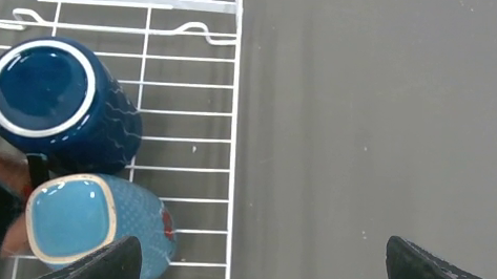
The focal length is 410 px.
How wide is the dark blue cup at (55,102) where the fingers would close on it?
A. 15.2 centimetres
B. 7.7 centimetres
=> B
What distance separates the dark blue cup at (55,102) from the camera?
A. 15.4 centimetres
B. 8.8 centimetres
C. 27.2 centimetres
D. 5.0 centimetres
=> C
